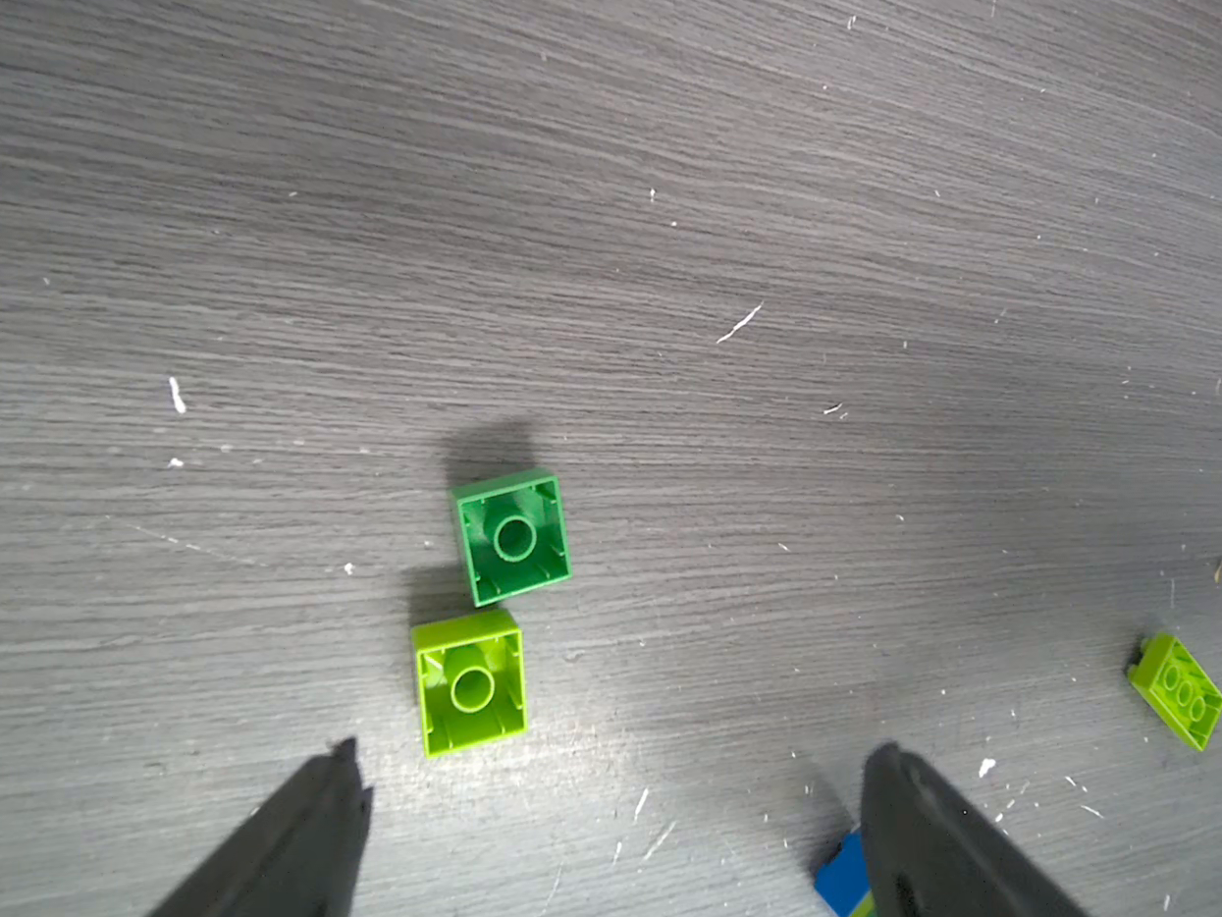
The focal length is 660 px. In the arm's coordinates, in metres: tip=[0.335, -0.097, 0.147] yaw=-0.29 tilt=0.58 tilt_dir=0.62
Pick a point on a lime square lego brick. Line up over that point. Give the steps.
Lime square lego brick: at (468, 655)
Where the gripper would land: (449, 577)
Error right in the picture: about 0.004 m
Error up in the picture: about -0.019 m
Picture right, in the arm's axes = (cos(yaw), sin(yaw)) = (cos(-0.29), sin(-0.29)) = (0.958, -0.286)
Picture up, in the arm's axes = (-sin(yaw), cos(yaw)) = (0.286, 0.958)
Move = error right * picture right + error up * picture up = 0.004 * (0.958, -0.286) + (-0.019) * (0.286, 0.958) = (-0.002, -0.019) m
New position = tip + move = (0.335, -0.097) + (-0.002, -0.019) = (0.333, -0.116) m
Distance to move = sqrt((-0.002)^2 + (-0.019)^2) = 0.019 m
Lined up before the move (within 0.02 m)? 0.019 < 0.02, so yes
